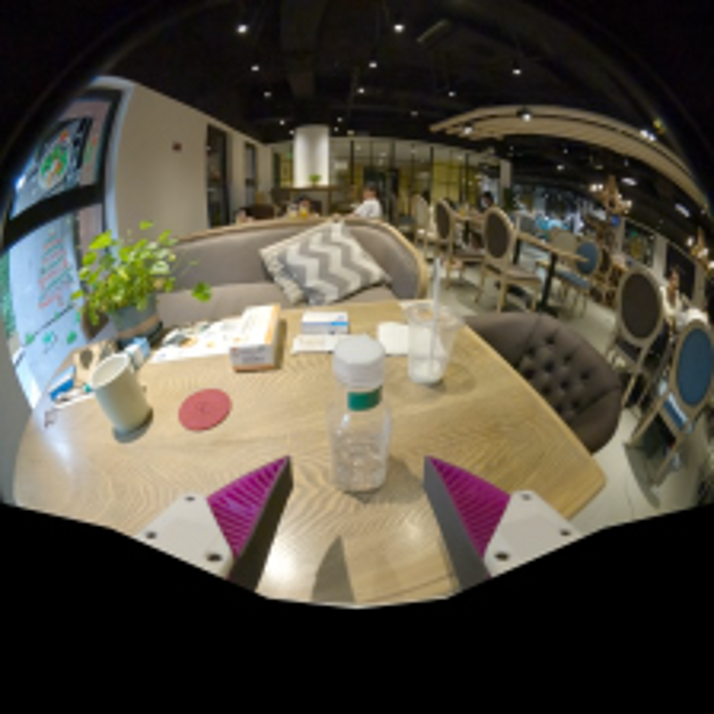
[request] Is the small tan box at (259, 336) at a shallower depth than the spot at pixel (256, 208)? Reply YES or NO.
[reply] YES
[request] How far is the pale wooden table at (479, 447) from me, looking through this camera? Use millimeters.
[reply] 319 mm
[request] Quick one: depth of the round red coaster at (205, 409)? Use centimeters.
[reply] 36.6 cm
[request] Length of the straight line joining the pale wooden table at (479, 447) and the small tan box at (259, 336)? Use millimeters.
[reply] 375 mm
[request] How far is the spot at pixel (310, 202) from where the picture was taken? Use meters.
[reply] 3.616 m
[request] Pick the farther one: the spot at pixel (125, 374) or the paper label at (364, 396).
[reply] the spot at pixel (125, 374)
